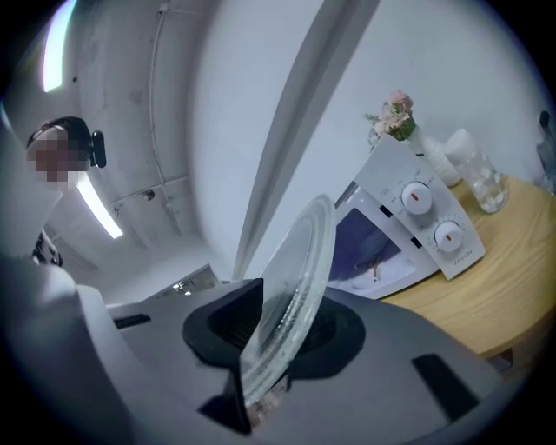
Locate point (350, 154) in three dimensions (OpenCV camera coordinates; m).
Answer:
(0.341, -0.305, 0.536)

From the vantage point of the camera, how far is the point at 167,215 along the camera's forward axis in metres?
2.24

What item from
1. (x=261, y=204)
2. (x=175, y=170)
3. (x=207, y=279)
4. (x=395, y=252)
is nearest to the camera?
(x=395, y=252)

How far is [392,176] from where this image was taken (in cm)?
13.1

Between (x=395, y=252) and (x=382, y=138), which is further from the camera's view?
(x=395, y=252)

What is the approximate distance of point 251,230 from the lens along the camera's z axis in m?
1.40

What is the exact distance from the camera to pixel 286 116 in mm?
592

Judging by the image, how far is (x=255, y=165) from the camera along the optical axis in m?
0.77

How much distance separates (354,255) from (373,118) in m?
0.51

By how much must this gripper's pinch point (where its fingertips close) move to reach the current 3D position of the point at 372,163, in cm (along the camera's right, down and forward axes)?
(12.9, -12.4, 3.5)

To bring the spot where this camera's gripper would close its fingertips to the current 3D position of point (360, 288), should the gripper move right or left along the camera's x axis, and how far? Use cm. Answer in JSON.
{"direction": "right", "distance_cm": 23.0}

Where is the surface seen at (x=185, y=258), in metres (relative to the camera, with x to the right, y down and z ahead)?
(-2.108, 0.903, 2.558)

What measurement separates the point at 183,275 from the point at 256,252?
6.820 feet

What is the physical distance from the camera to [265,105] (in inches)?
21.61

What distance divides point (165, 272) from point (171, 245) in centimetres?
65.6

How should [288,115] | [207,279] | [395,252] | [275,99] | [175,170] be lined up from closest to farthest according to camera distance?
[395,252] < [275,99] < [288,115] < [175,170] < [207,279]

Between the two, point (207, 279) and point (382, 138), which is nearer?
point (382, 138)

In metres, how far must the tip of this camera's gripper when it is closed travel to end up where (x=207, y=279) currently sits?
5.90

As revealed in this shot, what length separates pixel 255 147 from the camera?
0.71 m

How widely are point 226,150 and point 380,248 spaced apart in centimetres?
113.0

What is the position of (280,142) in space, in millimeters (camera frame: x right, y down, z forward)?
(12, -461, 721)

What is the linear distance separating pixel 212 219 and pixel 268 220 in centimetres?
108.8

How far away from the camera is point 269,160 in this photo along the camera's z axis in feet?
2.59

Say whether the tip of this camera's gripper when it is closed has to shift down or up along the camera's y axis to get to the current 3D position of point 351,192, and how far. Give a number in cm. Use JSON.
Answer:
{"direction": "up", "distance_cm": 9.8}

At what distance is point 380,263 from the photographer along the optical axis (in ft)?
1.00

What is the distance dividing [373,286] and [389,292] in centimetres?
4.3

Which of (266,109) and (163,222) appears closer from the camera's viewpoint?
(266,109)
